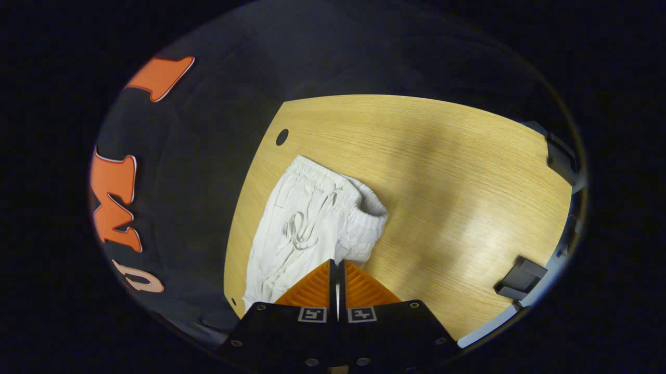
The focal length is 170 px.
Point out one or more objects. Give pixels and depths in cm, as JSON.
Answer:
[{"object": "wooden table", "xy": [442, 171], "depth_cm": 17.6}]

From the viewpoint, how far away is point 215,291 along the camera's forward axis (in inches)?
20.86

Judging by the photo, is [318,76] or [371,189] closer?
[371,189]

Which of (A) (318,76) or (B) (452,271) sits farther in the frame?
(A) (318,76)

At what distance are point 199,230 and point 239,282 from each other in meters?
0.264

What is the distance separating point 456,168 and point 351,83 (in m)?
0.557

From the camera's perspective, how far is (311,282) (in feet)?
0.330

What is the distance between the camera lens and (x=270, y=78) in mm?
427

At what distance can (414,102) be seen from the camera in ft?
0.716

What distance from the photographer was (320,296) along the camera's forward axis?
83mm

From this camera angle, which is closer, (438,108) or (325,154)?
(438,108)

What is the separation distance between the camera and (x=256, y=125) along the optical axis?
49.3cm

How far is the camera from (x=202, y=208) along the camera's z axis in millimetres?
455

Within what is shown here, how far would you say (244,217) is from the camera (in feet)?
1.540

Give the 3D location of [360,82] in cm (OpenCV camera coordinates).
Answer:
(10.0, -47.1, 50.3)

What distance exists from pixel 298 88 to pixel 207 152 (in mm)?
413

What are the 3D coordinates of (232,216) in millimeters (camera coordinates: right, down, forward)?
(-382, 110, 537)

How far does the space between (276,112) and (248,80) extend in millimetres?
187
